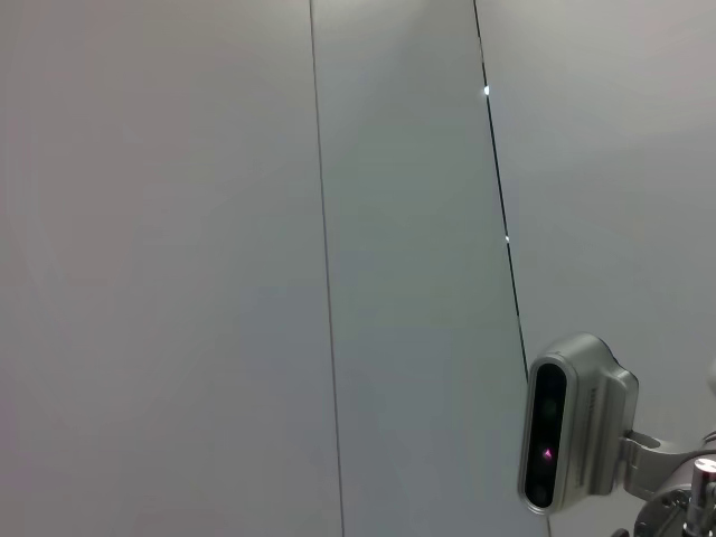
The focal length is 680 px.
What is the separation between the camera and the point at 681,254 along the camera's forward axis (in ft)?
2.384

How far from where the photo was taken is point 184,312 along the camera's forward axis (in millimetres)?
495

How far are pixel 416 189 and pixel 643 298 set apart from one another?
276 millimetres

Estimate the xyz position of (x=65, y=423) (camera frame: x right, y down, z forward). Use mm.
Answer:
(-173, 93, 418)

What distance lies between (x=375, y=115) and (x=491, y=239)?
237 mm

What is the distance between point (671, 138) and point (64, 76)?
0.605 meters

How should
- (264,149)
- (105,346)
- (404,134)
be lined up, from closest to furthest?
(105,346) → (264,149) → (404,134)

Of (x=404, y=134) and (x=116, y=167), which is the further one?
(x=404, y=134)

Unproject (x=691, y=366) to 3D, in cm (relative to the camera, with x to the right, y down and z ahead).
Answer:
(35.4, 9.9, 71.5)

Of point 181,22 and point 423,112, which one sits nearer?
point 181,22

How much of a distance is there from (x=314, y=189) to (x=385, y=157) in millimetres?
127

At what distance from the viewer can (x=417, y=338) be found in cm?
70.6

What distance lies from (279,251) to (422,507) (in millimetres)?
286

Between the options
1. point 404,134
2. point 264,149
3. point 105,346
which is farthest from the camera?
point 404,134

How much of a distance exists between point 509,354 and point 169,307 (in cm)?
48.2

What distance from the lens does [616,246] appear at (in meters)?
0.781

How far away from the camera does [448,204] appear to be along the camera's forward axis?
798mm

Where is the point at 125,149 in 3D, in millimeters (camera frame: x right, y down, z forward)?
(-159, -87, 487)

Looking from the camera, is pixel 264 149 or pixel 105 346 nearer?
pixel 105 346

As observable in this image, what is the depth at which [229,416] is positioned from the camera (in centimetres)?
50.7

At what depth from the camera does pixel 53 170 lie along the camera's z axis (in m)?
0.445

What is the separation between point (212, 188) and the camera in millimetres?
538

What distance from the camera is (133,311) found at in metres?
0.465
